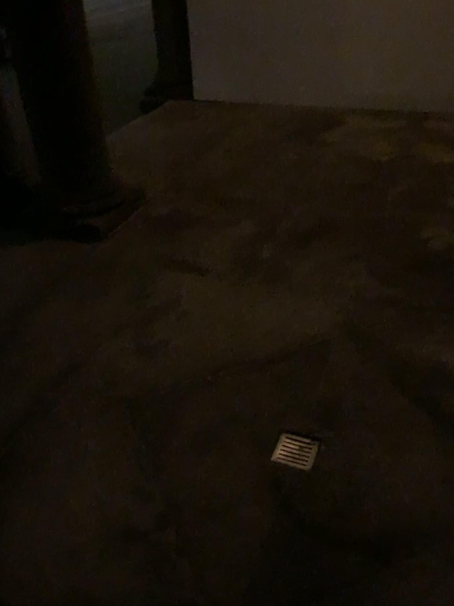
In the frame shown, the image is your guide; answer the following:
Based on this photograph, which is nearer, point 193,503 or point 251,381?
point 193,503

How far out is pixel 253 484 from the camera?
190 cm

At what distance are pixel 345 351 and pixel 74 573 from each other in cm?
135

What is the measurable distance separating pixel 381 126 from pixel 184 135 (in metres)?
1.68

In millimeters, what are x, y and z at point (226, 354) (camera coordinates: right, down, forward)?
(-2, 217, 2486)

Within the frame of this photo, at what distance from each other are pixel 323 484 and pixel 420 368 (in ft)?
2.39

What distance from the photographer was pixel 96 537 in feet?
5.77

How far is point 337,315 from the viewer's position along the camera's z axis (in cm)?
269

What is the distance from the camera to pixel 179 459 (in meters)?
2.01

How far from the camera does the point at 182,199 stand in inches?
153

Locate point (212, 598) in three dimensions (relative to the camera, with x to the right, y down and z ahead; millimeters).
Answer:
(-39, 798, 1574)

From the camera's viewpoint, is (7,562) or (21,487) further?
(21,487)

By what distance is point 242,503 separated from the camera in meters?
1.84

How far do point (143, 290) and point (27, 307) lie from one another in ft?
1.86

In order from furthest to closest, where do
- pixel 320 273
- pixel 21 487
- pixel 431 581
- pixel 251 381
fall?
1. pixel 320 273
2. pixel 251 381
3. pixel 21 487
4. pixel 431 581

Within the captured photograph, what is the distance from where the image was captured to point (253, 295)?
286 cm

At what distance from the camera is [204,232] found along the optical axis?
3458mm

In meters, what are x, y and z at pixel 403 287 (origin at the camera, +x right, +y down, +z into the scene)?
(0.86, -0.08, 2.86)

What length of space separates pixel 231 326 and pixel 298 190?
1584 millimetres

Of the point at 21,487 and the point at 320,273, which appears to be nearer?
the point at 21,487

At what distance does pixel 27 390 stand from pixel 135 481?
2.27ft

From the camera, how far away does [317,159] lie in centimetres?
435

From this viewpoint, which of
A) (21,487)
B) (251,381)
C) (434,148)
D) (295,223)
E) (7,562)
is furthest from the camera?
(434,148)
